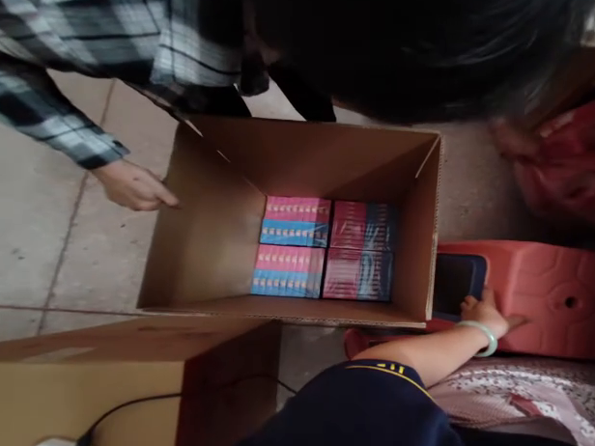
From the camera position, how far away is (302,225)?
3.092ft

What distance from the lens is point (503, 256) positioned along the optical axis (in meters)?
0.49

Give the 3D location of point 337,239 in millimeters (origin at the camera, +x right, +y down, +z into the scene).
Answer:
(121, 63, 898)

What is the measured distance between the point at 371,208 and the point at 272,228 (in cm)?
31.2

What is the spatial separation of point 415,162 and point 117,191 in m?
0.51

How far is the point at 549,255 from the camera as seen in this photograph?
0.46 meters

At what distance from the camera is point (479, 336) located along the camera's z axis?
14.61 inches

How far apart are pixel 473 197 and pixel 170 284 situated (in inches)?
39.67

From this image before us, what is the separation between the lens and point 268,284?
92.6 centimetres

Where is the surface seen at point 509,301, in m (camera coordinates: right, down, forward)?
(0.364, 0.177, 0.451)

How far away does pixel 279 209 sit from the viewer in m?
0.97

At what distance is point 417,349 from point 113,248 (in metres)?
1.25

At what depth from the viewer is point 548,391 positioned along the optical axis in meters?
0.29

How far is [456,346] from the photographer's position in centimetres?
33.7

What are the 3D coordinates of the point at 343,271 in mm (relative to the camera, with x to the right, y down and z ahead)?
(137, 191, 886)

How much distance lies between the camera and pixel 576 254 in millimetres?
465

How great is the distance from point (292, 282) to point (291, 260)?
84mm
